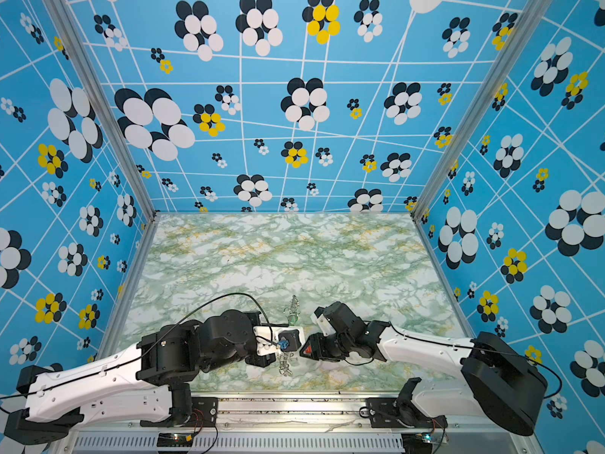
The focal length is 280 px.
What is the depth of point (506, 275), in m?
0.81
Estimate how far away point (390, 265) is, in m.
1.05
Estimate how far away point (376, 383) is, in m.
0.80
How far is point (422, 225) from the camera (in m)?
1.23
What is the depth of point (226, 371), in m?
0.82
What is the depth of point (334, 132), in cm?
97.9
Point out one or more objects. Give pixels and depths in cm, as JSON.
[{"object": "aluminium base rail", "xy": [263, 423], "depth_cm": 73.7}]
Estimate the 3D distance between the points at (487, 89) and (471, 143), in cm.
16.7
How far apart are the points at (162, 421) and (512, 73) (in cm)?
129.1
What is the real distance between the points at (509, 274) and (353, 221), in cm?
54.4
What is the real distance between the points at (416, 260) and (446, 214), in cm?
20.9
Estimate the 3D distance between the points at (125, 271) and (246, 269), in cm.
47.2
